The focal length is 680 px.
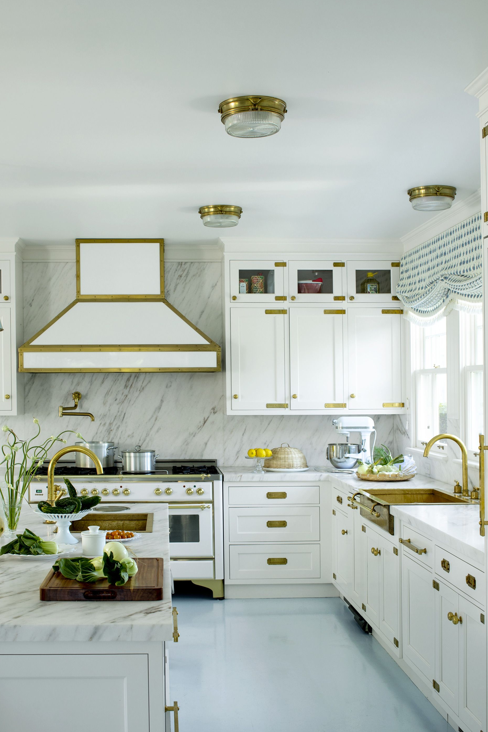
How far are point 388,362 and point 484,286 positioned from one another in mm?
2653

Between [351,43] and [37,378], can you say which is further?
[37,378]

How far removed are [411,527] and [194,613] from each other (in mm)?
1931

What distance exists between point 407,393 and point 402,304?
0.66 meters

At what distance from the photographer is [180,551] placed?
477 centimetres

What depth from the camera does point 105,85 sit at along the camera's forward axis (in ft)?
8.33

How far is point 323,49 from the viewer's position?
229 centimetres

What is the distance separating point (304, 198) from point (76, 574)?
2.72m

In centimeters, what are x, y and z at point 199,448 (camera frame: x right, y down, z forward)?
(-35, 66, 537)

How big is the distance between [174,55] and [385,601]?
9.06 feet

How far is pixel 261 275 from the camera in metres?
5.09

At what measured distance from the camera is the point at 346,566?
14.5ft

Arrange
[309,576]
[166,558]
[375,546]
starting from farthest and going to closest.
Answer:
[309,576] → [375,546] → [166,558]

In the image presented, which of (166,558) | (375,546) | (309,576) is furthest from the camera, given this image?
(309,576)

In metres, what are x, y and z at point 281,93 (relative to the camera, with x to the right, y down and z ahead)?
(0.14, -1.02, 2.61)

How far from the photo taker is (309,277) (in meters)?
5.11

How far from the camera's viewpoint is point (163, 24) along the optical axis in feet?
6.99

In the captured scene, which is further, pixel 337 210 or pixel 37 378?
pixel 37 378

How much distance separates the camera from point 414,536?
122 inches

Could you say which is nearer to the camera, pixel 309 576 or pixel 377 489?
pixel 377 489

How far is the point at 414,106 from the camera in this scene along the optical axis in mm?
2729

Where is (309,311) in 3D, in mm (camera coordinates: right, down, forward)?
(488, -403, 5060)

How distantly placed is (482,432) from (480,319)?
25.9 inches
